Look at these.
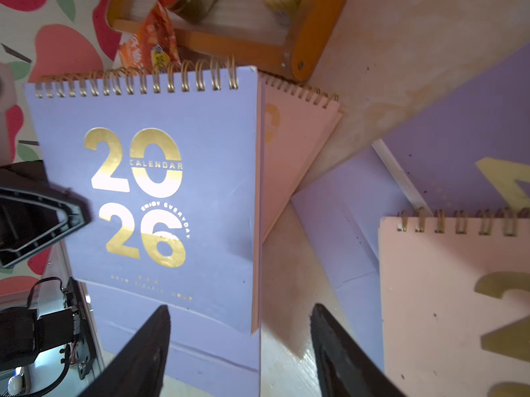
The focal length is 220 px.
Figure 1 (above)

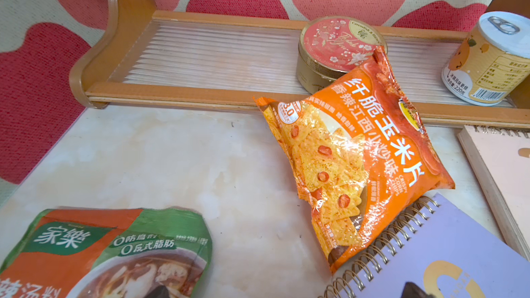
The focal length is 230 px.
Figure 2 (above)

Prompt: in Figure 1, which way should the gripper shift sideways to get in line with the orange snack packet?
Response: left

